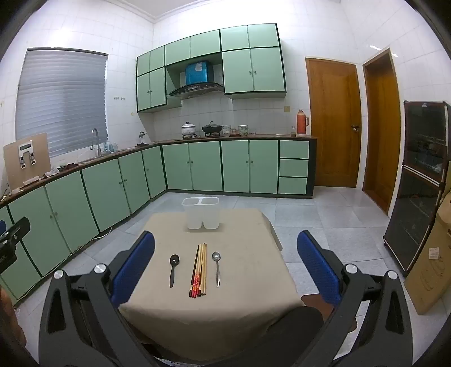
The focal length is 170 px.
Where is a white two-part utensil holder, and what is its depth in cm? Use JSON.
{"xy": [201, 211], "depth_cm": 70.7}
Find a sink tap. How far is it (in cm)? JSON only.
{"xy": [99, 152], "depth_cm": 174.6}
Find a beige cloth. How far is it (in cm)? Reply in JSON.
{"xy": [215, 325], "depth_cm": 33.5}
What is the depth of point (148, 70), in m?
2.153
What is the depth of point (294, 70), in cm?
199.8
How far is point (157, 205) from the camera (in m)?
2.181
